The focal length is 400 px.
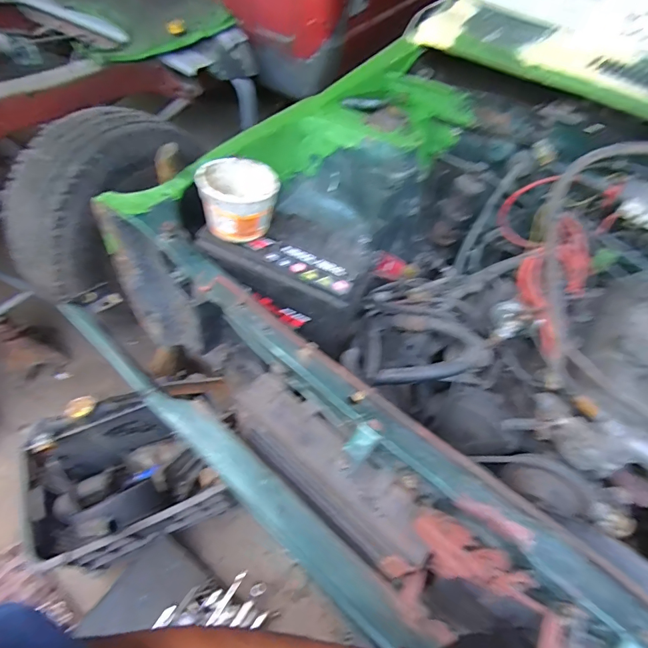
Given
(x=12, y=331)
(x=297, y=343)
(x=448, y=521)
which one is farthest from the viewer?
(x=12, y=331)

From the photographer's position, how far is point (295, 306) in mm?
587

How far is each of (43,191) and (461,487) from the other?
1297mm

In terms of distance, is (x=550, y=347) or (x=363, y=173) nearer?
(x=550, y=347)

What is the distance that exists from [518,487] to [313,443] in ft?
1.15

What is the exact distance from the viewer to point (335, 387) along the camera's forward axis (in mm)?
462

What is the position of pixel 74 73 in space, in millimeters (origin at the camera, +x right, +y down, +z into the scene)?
(-860, -864, 1390)

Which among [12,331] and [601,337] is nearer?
[601,337]

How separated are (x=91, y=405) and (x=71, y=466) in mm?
344

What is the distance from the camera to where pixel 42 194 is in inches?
44.58

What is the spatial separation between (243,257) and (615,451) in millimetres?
551

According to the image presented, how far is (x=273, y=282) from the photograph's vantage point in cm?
56.9

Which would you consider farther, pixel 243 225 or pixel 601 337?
pixel 601 337

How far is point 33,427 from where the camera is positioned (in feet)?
3.29

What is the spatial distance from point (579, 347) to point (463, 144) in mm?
496

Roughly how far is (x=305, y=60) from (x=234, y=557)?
2.03 metres

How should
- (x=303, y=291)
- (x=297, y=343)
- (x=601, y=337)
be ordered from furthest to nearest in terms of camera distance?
(x=601, y=337) → (x=303, y=291) → (x=297, y=343)

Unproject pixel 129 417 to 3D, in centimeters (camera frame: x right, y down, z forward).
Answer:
(-54.6, 26.0, 113.1)

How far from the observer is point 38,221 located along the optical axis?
1146 millimetres

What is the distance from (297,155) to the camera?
0.73 meters

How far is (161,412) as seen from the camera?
535 mm

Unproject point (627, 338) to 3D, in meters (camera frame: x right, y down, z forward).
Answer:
(0.450, 0.021, 0.598)

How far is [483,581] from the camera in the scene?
0.39m
